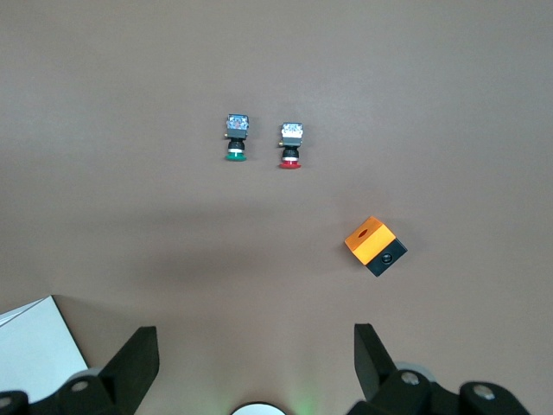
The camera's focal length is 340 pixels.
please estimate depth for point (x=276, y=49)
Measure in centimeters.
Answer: It's about 58.6 cm away.
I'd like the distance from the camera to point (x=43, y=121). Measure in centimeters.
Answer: The depth is 60.7 cm.
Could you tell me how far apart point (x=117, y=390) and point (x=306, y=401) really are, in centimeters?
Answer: About 70.0 cm.
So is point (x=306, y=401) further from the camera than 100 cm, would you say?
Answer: no
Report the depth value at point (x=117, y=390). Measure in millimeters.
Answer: About 114 mm.
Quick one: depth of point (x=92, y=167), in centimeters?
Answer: Its depth is about 62.2 cm.
